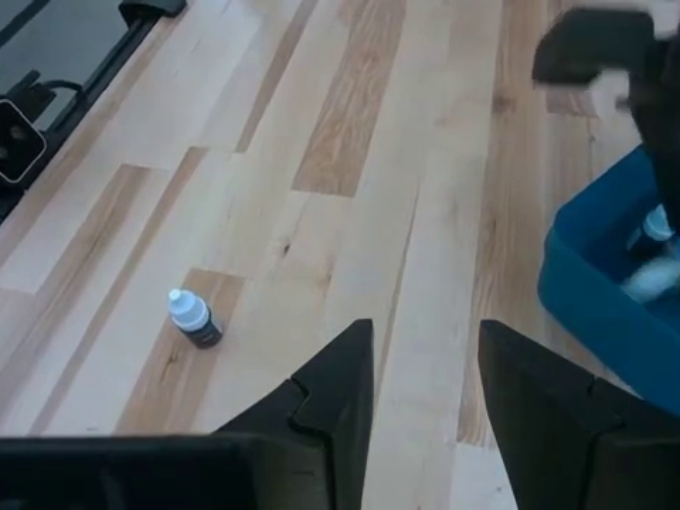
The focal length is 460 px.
How far into the scene is pixel 594,257, counting from the camera?
a) 13.3 cm
b) 58.7 cm
c) 122.9 cm
d) 28.0 cm
Answer: d
How far into the scene is pixel 401,197, counting from the camera?
a) 32.1 cm
b) 8.2 cm
c) 16.2 cm
Answer: a
Please give distance of pixel 560,74 from pixel 366,98.
a) 2.0 cm
b) 8.9 cm
c) 18.7 cm
d) 4.3 cm
Answer: c
what depth is pixel 638,204 at
a) 134.1 cm
b) 28.8 cm
c) 62.1 cm
Answer: b
How far away from the viewer does pixel 366,98 sit?
a) 93.2 cm
b) 24.0 cm
c) 59.3 cm
d) 37.7 cm
Answer: d
Which sits closer to the camera, pixel 531,410 or pixel 560,74, in this frame?
a) pixel 560,74
b) pixel 531,410
Answer: b
What's the distance from my viewpoint to pixel 386,347?
a) 26.3 cm
b) 17.8 cm
Answer: a
